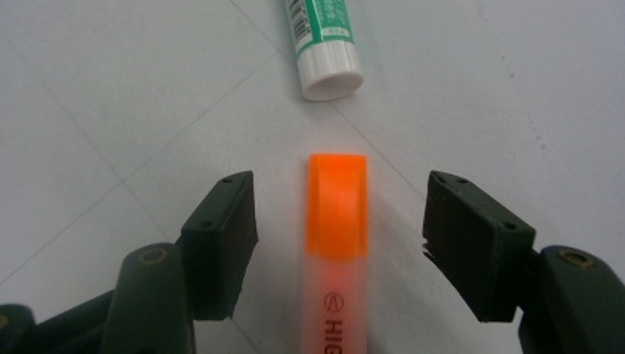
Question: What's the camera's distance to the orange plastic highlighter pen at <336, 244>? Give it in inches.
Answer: Approx. 4.8 in

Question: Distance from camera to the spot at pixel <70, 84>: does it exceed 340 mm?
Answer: No

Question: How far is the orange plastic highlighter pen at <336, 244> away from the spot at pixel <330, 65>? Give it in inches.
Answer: Approx. 2.7 in

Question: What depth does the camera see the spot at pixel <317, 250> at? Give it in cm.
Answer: Approx. 12.3 cm

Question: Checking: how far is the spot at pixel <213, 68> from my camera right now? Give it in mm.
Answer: Approx. 151 mm

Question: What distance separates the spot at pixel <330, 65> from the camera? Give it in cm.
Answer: Approx. 12.4 cm

